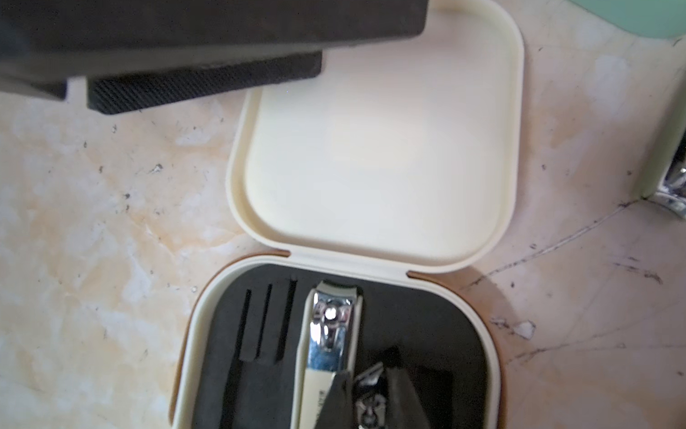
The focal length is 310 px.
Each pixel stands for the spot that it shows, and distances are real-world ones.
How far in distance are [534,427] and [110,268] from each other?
0.185 meters

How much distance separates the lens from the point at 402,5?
0.078 meters

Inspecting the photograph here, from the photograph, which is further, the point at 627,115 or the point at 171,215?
the point at 171,215

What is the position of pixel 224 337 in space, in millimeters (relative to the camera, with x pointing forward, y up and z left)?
(116, -43, 44)

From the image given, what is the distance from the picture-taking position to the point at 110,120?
0.158 metres

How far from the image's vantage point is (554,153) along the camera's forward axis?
11.5cm

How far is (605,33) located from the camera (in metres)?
0.118

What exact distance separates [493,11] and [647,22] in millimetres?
55

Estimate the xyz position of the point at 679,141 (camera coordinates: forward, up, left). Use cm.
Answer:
(9.8, 2.3, -11.6)

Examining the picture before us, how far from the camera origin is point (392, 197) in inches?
4.79

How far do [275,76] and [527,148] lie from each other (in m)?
0.103

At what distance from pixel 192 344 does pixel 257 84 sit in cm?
9.4

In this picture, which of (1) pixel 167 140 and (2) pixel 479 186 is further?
(1) pixel 167 140

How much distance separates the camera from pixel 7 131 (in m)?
0.170

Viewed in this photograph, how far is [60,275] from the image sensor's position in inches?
5.90

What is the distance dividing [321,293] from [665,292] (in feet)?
0.401

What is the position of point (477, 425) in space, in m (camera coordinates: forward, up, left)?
(0.091, -0.062, -0.043)

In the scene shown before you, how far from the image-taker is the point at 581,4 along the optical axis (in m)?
0.119

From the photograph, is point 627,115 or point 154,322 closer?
point 627,115

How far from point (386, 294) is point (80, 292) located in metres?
0.141

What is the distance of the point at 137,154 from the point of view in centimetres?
15.2
